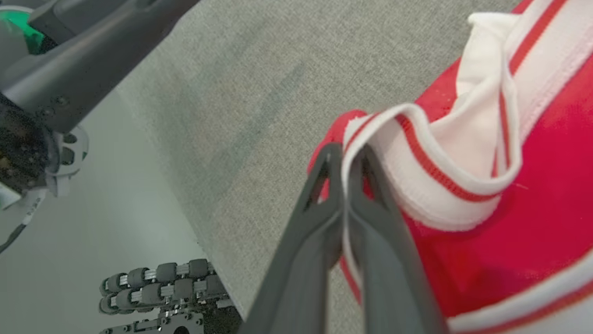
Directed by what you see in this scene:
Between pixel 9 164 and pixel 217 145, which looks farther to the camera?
pixel 217 145

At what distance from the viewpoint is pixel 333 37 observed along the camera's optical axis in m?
0.20

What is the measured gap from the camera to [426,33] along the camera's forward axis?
0.17 metres

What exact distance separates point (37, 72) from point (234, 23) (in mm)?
128

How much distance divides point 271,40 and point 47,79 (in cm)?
11.7

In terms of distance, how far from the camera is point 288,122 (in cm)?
20.3

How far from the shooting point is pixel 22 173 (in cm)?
15.5

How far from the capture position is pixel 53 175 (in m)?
0.16

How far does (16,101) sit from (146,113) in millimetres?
140

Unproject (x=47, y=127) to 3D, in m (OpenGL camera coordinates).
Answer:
(-0.094, 0.015, -0.151)

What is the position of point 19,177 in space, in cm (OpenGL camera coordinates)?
(-10.5, -0.4, -15.4)

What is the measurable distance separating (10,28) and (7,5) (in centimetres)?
2.6

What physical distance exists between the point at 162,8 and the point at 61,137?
2.65 inches

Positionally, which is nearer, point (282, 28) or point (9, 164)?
point (9, 164)

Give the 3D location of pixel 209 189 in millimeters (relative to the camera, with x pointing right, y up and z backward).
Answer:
(-50, -12, -232)

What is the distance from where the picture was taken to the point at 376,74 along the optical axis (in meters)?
0.18

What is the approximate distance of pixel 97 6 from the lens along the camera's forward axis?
18.4cm

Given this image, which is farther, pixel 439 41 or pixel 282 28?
pixel 282 28

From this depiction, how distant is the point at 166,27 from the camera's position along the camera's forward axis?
14.8 cm

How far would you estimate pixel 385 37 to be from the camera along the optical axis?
0.18 metres

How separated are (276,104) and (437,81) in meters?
0.09
